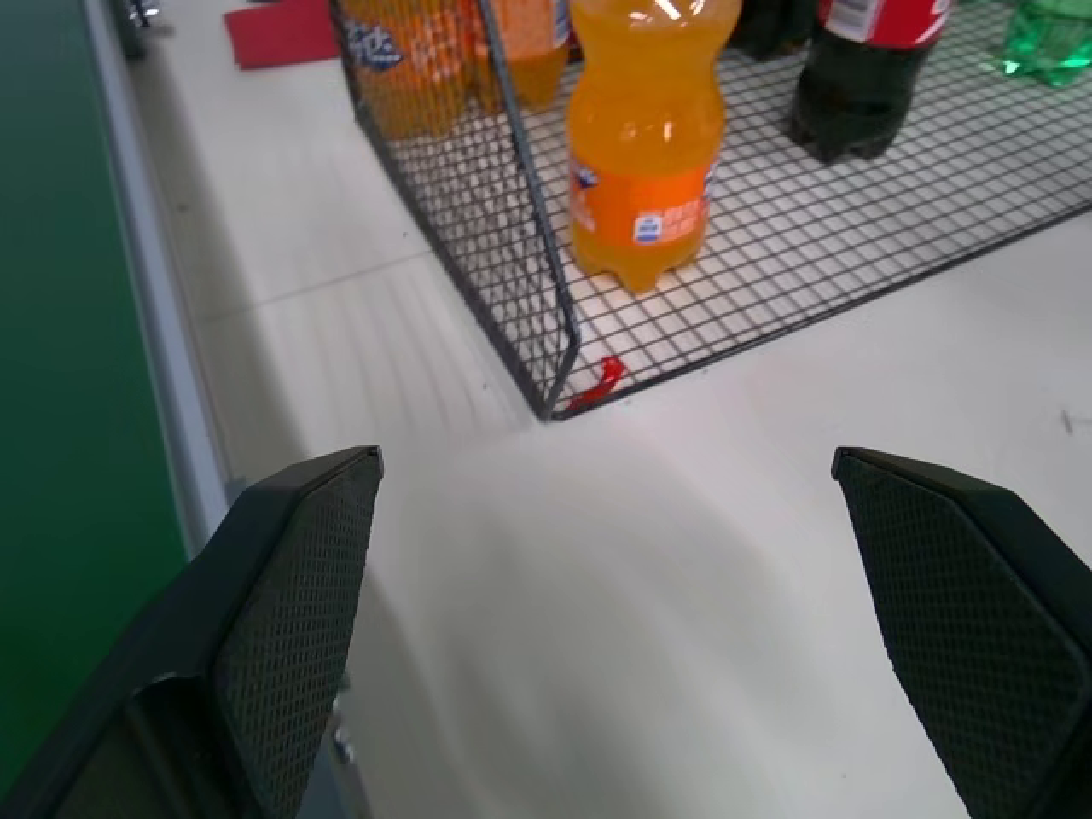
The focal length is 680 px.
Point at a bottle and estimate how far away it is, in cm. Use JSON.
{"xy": [645, 106], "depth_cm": 24.0}
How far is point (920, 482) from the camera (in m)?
0.083
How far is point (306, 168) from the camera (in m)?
0.371
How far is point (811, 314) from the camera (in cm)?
30.1
